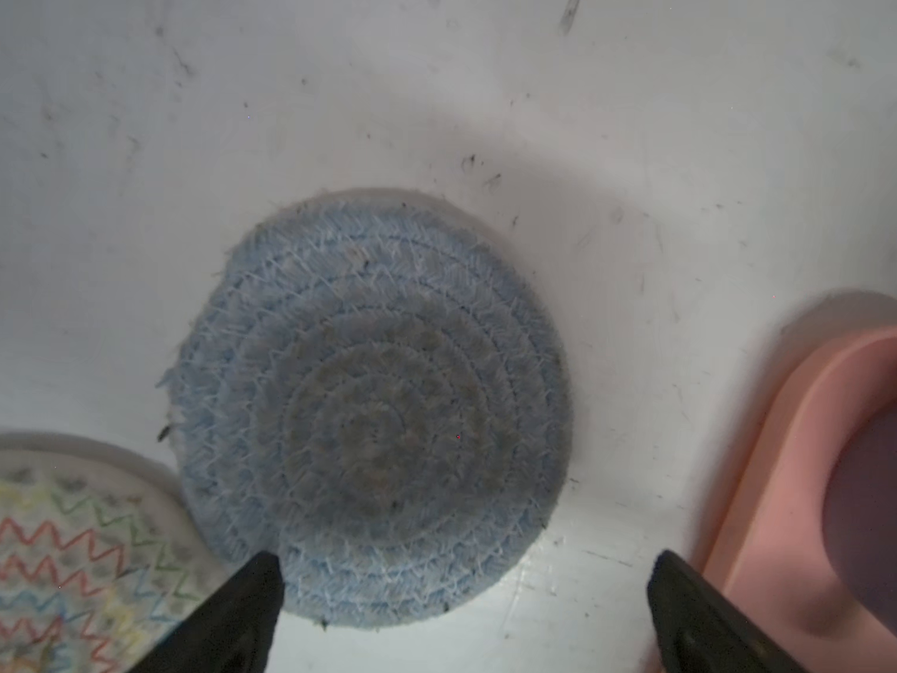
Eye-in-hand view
[request] how far away is the grey coaster from the camera in this shot
Round it.
[reply] 4 inches
[request] Planning a pinch grasp: is the grey coaster narrower than the 1.8 inches finger gap? Write 1 for yes and 0 for no.
[reply] 0
